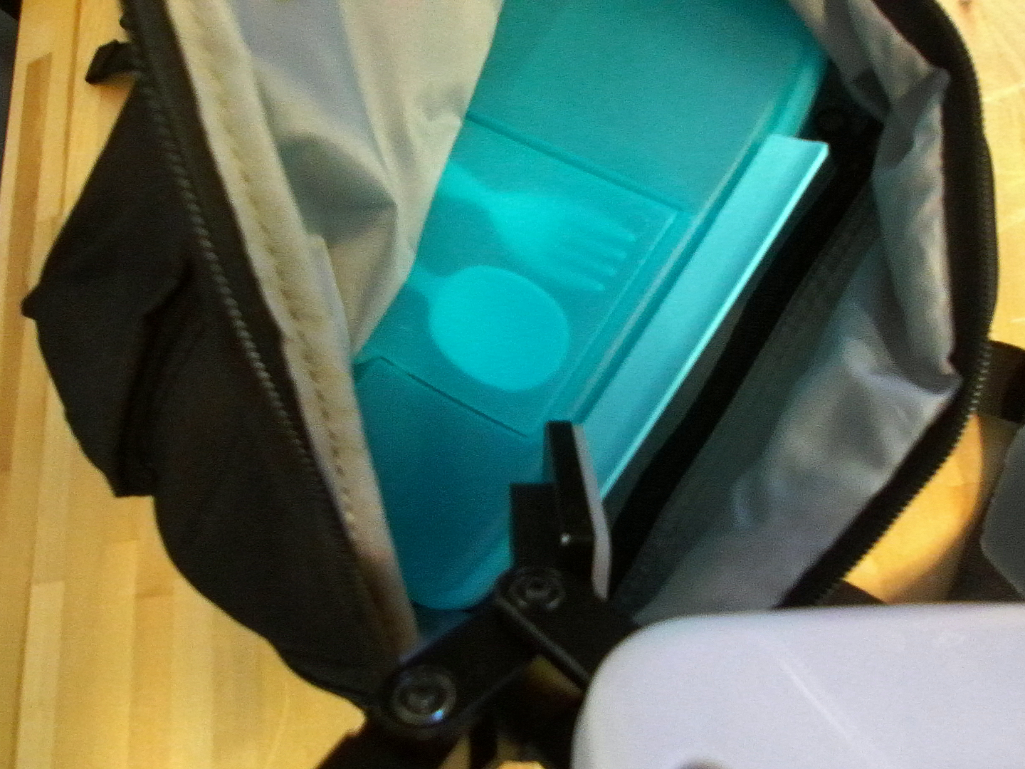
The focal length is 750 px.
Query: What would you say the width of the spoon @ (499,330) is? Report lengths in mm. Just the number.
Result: 35
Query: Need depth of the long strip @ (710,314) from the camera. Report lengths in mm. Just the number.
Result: 208
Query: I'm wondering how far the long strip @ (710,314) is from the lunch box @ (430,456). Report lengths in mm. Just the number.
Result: 92
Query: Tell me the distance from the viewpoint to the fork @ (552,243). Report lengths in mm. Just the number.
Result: 231
